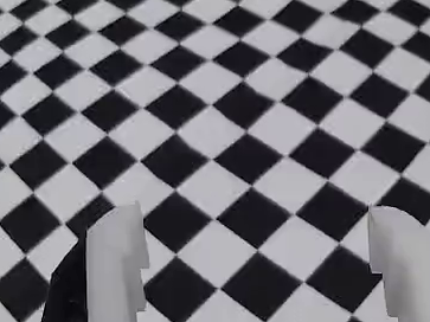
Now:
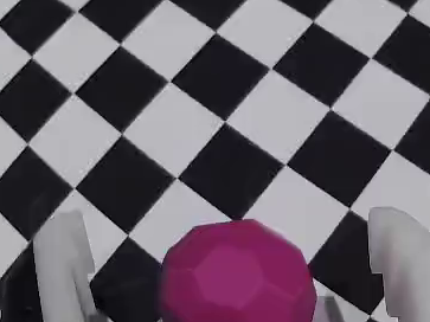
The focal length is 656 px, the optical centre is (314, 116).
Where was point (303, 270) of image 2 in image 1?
out of view
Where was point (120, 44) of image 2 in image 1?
[176, 255]
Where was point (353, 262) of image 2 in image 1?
out of view
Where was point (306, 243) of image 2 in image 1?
out of view
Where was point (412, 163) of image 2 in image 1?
out of view
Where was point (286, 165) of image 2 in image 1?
out of view
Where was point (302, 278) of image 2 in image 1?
out of view
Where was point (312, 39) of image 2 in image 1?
[338, 259]
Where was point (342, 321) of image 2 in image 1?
out of view
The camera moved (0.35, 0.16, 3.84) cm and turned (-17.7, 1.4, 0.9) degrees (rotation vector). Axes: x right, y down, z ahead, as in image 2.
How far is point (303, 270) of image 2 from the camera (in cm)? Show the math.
Same point in image 1: out of view, so can't triangulate
Depth by eye ~ 13.3 cm
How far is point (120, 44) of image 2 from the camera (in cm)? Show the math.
Same point in image 1: (176, 255)
Lens distortion: too large to triangulate
Depth by eye ~ 18.0 cm
